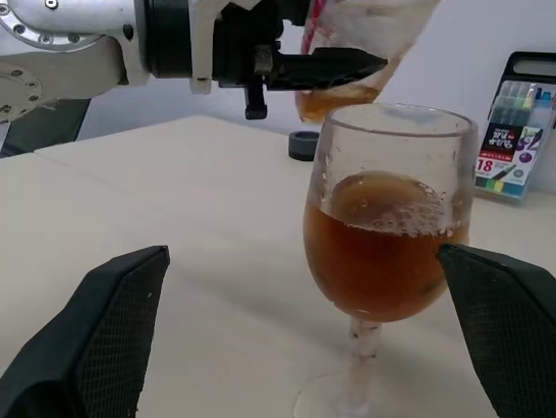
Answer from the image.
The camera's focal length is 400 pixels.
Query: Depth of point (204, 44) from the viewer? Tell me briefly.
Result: Depth: 219 millimetres.
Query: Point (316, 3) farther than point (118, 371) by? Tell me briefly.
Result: 165 millimetres farther.
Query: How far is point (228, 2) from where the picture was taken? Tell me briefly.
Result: 200 millimetres or so.
